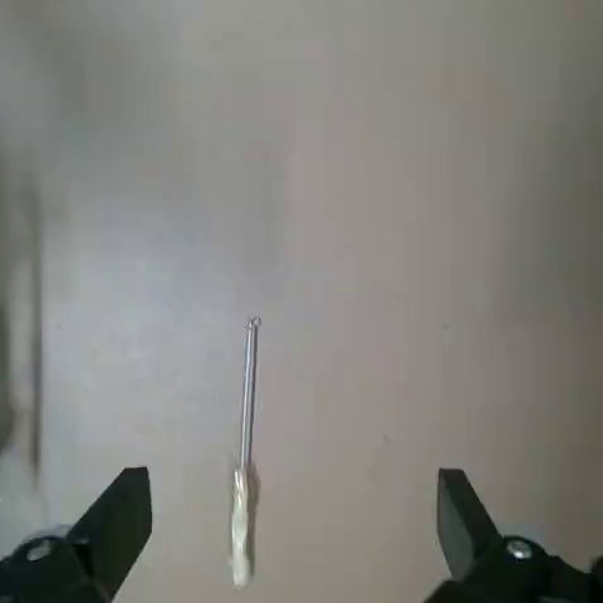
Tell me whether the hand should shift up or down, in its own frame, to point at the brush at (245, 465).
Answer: down
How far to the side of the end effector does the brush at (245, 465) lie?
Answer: 4.6 cm left
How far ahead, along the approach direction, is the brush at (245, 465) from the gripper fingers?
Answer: ~16.8 cm
